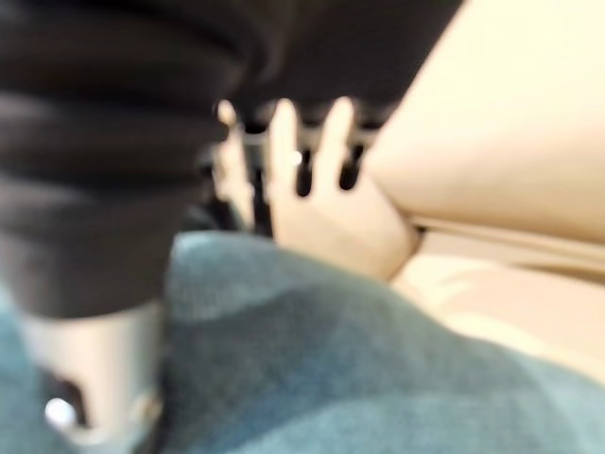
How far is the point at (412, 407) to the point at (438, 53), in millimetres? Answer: about 209 mm
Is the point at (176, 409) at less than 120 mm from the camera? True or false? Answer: true
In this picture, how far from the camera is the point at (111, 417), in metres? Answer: about 0.062 m
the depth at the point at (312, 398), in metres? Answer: about 0.074 m
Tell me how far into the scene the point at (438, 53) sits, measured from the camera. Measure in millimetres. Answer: about 191 mm
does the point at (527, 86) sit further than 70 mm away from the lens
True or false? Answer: true
